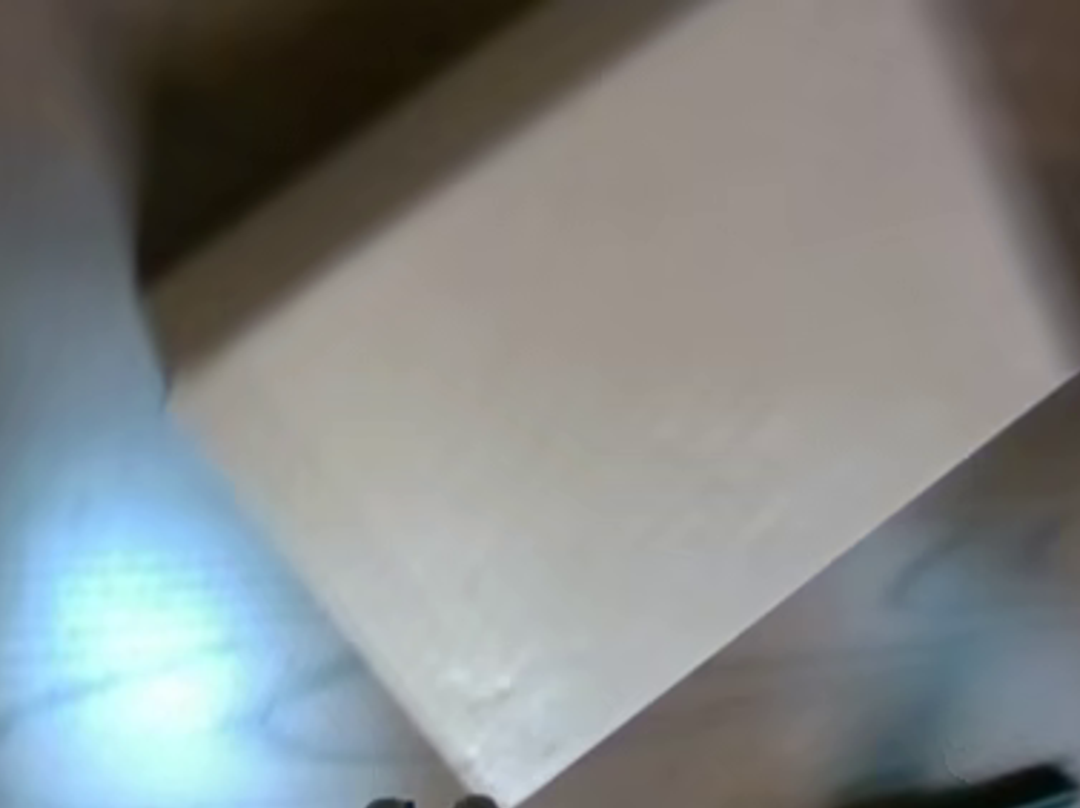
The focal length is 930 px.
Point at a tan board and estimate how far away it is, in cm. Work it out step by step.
Location: (620, 330)
Edge pixels: (302, 572), (959, 68)
Size in pixels = sqrt((959 - 302)**2 + (572 - 68)**2) = 828 px
True size ~ 20.8 cm
Distance = focal length * true size / size in pixels = 930 * 20.8 / 828 = 23.4 cm
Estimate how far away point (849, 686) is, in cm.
50.7
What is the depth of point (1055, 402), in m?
0.47
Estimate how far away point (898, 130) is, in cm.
23.4
